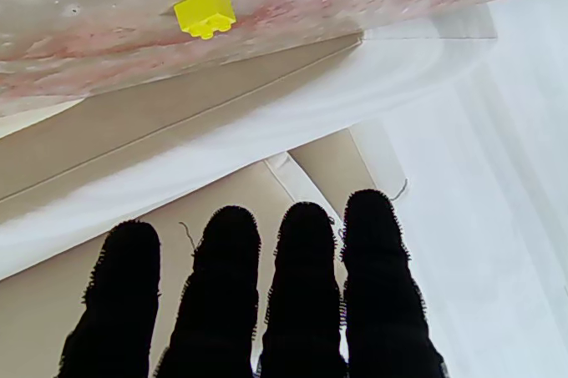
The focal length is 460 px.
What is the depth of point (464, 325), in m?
0.630
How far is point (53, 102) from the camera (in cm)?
47.0
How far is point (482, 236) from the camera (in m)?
0.659
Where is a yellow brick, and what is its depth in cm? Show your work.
Position in the image: (205, 11)
Opposite edges: (180, 26), (230, 4)
Size in the image = sqrt((230 - 180)^2 + (26 - 4)^2) = 55 px
True size ≈ 4.1 cm
Depth = focal length * true size / size in the image = 460 * 4.1 / 55 = 34.3 cm
